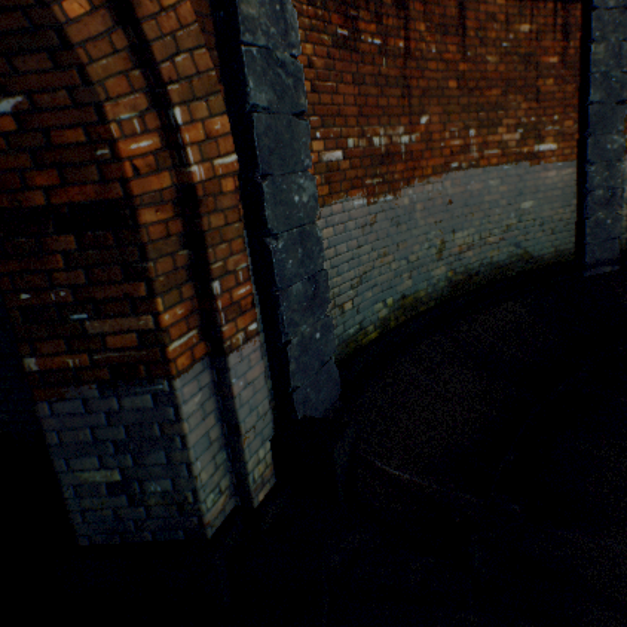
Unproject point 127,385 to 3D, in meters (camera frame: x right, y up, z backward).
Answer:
(-1.03, -0.39, -2.81)

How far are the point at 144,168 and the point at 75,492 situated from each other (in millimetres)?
2008

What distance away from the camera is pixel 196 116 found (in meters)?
2.54

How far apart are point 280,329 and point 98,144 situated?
162cm

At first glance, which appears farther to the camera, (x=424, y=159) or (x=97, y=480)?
(x=424, y=159)

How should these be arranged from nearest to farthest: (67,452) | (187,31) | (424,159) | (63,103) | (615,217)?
1. (63,103)
2. (187,31)
3. (67,452)
4. (424,159)
5. (615,217)

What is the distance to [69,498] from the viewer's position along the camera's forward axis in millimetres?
3112

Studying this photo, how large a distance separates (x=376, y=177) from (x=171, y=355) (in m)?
2.81

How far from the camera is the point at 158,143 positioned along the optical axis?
2.48m

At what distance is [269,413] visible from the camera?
3.40m

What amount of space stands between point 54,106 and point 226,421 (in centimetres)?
197

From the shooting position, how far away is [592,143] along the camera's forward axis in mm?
6094

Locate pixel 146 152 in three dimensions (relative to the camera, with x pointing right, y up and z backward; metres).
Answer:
(-0.83, 0.82, -2.42)

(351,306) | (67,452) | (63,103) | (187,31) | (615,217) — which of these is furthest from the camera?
(615,217)

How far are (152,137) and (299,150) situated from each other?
1184mm

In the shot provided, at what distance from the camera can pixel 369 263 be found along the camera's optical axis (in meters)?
4.67

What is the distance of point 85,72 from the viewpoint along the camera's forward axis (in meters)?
2.12

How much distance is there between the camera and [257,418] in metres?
3.26

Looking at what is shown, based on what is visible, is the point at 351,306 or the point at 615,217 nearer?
the point at 351,306

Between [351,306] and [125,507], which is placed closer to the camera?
[125,507]

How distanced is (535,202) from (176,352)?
18.1ft

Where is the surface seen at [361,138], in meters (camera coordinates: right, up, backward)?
(0.46, 1.65, -4.33)

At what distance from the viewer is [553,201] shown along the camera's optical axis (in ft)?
21.0
